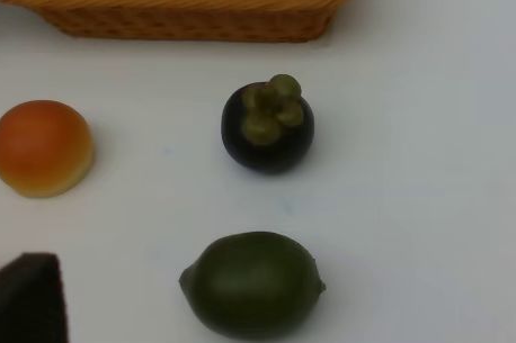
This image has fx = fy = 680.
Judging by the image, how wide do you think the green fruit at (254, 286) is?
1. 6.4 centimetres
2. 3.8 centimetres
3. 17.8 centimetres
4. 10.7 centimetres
1
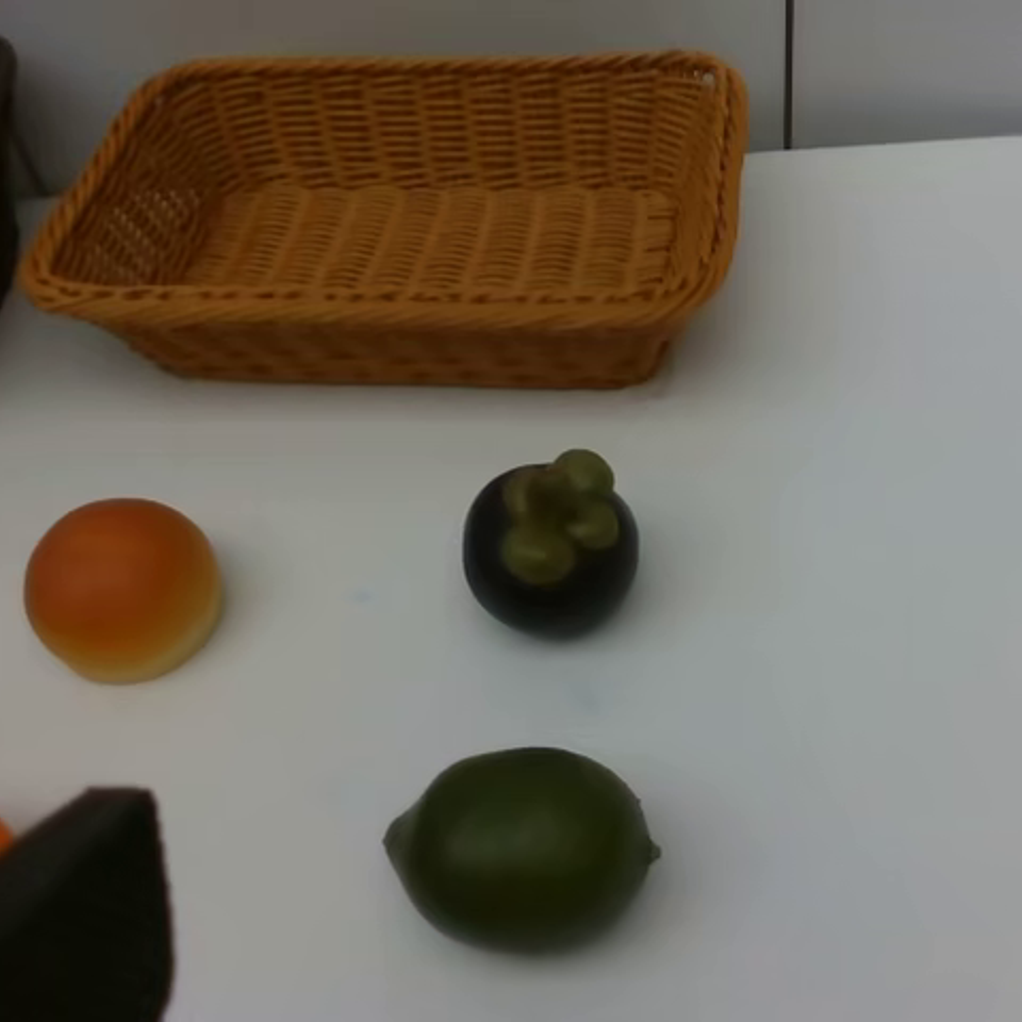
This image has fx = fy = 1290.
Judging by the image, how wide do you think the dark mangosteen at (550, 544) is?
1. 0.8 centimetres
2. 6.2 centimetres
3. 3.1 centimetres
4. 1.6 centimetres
2
